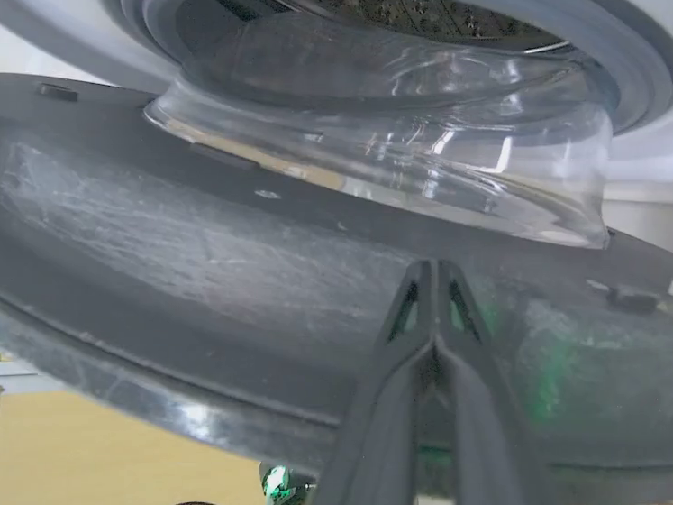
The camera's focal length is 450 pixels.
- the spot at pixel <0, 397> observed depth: 39 inches.
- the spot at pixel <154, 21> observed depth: 10 inches.
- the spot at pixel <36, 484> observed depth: 40 inches.
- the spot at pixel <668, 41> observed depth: 6 inches.
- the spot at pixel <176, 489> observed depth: 43 inches.
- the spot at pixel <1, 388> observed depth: 39 inches.
